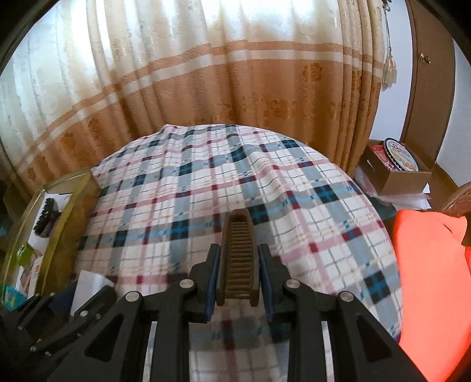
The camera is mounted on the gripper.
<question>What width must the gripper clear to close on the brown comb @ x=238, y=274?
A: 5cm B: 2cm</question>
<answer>B: 2cm</answer>
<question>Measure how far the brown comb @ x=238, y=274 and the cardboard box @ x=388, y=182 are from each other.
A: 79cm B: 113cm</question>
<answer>A: 79cm</answer>
